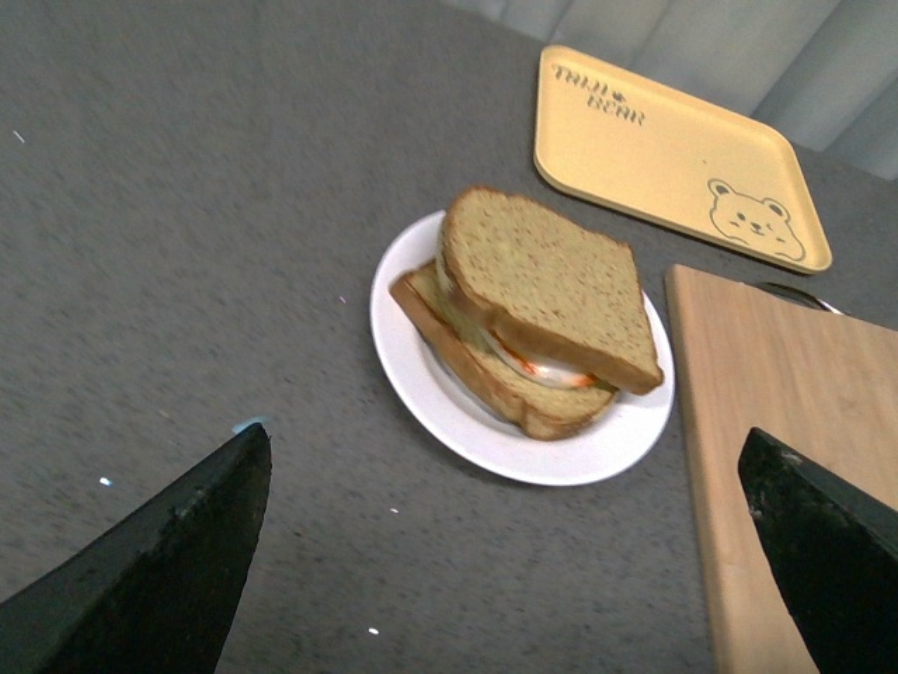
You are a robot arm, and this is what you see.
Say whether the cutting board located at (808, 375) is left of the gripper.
No
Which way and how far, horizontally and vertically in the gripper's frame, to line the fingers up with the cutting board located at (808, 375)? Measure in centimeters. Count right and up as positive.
(26.4, -16.4)
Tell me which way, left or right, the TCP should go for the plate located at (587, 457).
right
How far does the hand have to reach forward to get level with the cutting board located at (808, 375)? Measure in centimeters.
27.4
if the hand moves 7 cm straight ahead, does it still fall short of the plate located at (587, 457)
Yes
